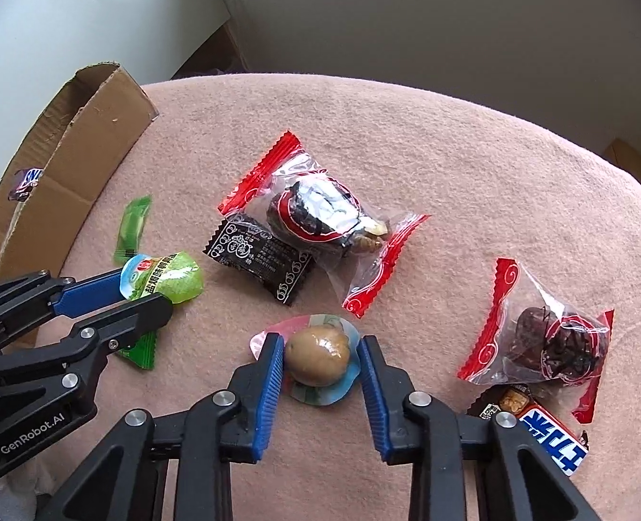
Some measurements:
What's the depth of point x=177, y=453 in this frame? 2.4 in
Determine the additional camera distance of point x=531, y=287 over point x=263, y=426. 1.0 in
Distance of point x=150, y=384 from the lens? 5.2 in
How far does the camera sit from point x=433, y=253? 5.1 in
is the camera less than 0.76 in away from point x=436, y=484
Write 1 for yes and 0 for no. 0
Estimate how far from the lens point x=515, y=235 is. 4.9 in
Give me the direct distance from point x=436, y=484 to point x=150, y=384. 5.9 in
